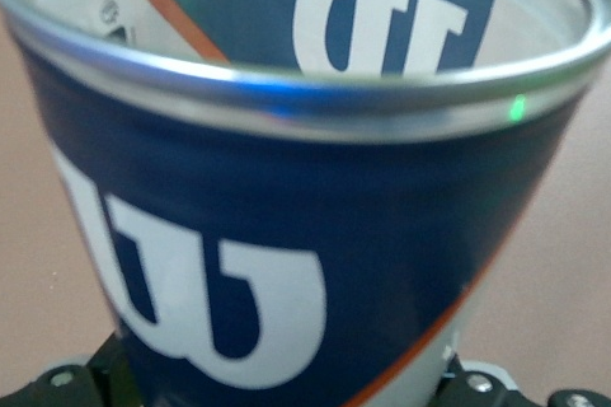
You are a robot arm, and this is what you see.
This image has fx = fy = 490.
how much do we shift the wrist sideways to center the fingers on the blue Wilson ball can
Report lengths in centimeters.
Right: 1.0 centimetres.

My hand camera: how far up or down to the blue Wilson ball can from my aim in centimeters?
Up: 8.0 centimetres.

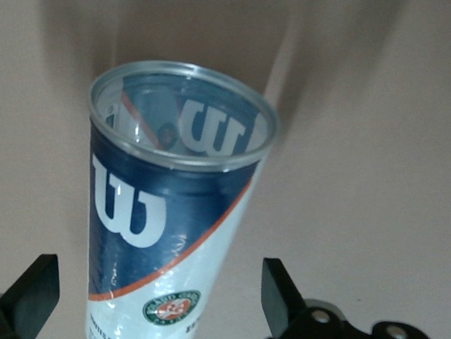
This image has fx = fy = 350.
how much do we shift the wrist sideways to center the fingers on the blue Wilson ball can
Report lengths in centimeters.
Right: 1.0 centimetres.

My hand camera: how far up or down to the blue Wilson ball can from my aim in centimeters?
Up: 6.7 centimetres.

